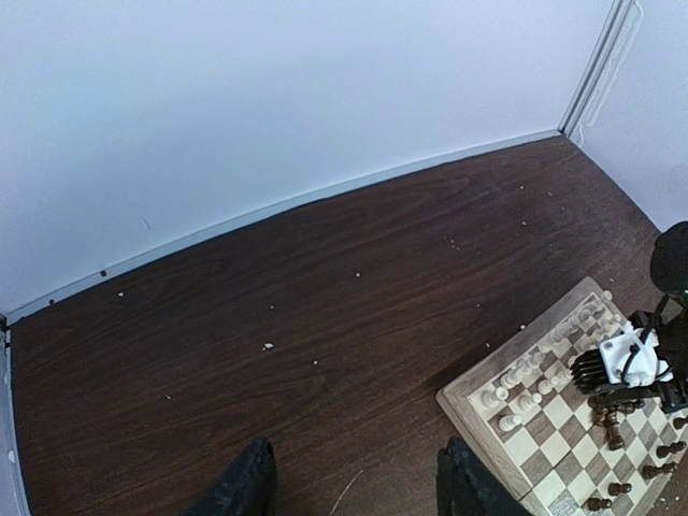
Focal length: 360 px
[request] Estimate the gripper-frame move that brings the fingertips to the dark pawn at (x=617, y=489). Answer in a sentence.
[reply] Shift 28.2 cm to the right, 24.1 cm down and 8.6 cm forward.
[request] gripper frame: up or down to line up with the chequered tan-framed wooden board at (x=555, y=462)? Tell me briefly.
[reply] Move the gripper down.
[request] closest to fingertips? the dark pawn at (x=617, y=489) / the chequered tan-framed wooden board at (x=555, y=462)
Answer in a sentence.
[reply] Checking the dark pawn at (x=617, y=489) against the chequered tan-framed wooden board at (x=555, y=462), the one nearer my gripper is the chequered tan-framed wooden board.
